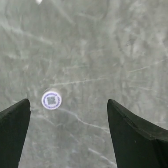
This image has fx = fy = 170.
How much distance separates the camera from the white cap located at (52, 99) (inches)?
The depth is 9.7 in.
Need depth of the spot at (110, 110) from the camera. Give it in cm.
About 13.8 cm.
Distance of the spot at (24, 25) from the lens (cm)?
22.3 cm, roughly.
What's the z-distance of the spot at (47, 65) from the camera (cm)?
I'd say 24.4 cm.
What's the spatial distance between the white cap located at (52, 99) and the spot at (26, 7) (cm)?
Just about 12.9 cm.
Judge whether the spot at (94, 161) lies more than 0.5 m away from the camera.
no
